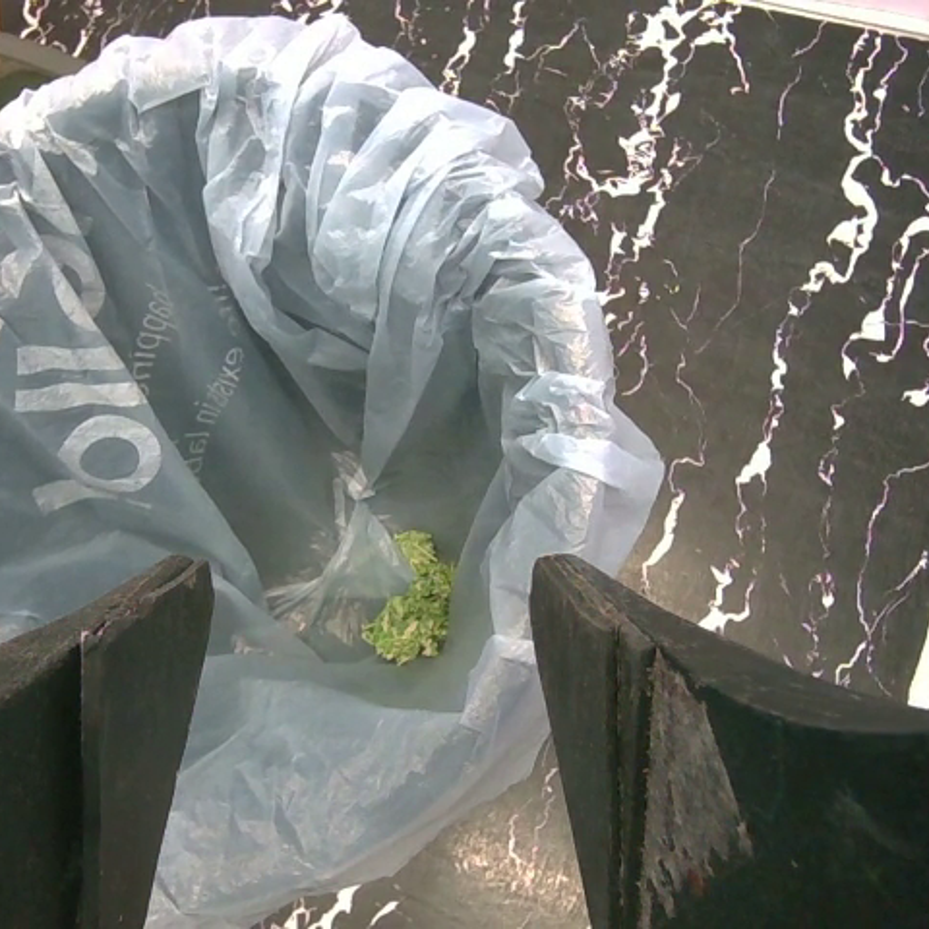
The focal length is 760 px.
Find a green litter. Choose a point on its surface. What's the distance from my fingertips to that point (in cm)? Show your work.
Where the fingertips would meet: pixel (345, 558), depth ≈ 14.9 cm
Green litter: pixel (409, 629), depth ≈ 43.1 cm
Forward = object depth - fingertip depth = 43.1 - 14.9 = 28.2 cm
Right of the fingertips ≈ 2.1 cm
Down from the fingertips ≈ 7.2 cm
Straight-line distance = √(forward² + right² + down²) = √(28.2² + 2.1² + 7.2²) = 29.2 cm
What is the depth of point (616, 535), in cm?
19.4
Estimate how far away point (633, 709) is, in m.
0.076
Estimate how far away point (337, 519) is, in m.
0.452
